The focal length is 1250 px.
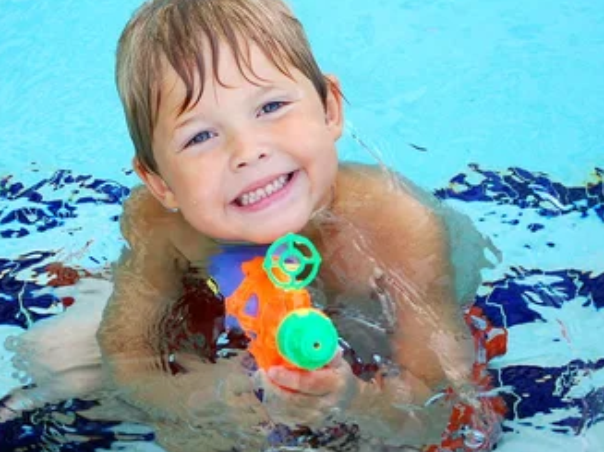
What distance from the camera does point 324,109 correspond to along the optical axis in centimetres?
258

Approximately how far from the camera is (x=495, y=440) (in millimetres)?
2726

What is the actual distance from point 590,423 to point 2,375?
1.38 metres

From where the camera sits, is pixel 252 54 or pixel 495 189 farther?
pixel 495 189

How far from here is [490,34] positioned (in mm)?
4007

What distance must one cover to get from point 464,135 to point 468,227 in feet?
2.51

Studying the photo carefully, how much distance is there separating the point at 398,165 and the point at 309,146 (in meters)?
1.23

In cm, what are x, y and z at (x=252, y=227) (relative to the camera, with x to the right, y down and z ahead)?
(-10, 0, 249)

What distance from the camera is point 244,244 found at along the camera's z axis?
8.94ft

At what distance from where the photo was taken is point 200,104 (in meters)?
2.41

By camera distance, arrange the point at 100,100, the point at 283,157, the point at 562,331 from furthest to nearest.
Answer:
1. the point at 100,100
2. the point at 562,331
3. the point at 283,157

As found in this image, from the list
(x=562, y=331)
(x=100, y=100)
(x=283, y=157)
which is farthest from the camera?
(x=100, y=100)

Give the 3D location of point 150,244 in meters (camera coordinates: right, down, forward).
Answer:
(-0.34, 0.04, 2.85)

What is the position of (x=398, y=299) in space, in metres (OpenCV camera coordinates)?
(0.20, 0.16, 2.65)

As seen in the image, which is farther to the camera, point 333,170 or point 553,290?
point 553,290

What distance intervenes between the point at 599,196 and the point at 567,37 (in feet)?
2.40

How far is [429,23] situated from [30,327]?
171cm

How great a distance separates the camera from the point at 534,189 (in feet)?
11.4

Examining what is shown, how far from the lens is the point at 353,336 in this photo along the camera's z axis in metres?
2.71

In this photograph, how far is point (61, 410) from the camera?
9.35ft

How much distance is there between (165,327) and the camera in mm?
2743

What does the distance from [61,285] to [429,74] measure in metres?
1.36

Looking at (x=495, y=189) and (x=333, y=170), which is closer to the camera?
(x=333, y=170)
